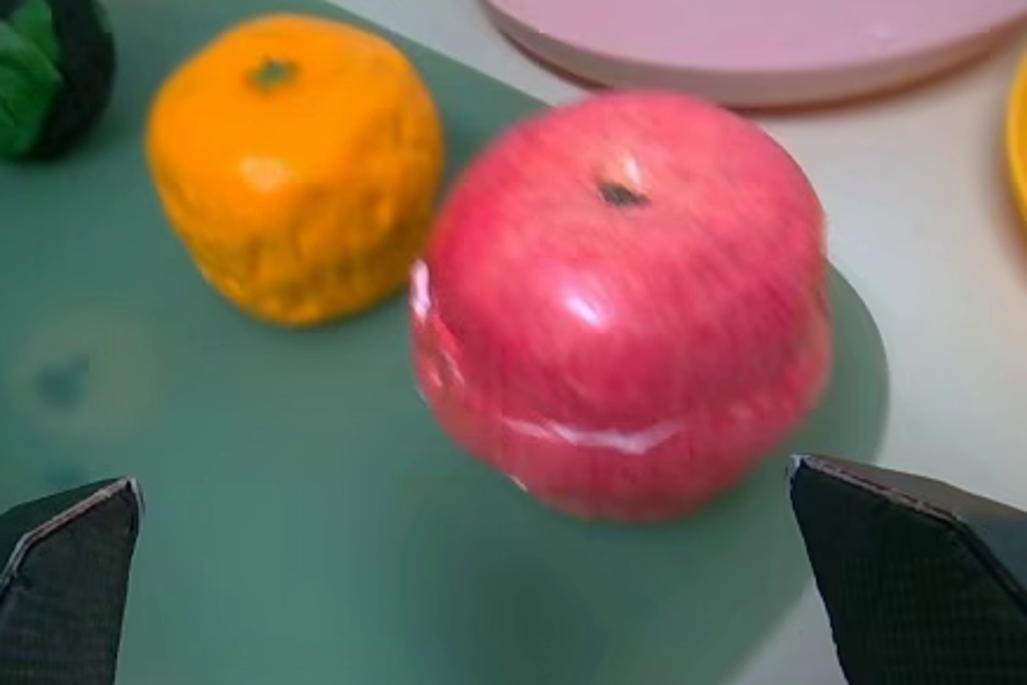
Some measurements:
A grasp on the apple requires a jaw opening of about 7.2 cm.
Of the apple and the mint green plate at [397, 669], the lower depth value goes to the apple.
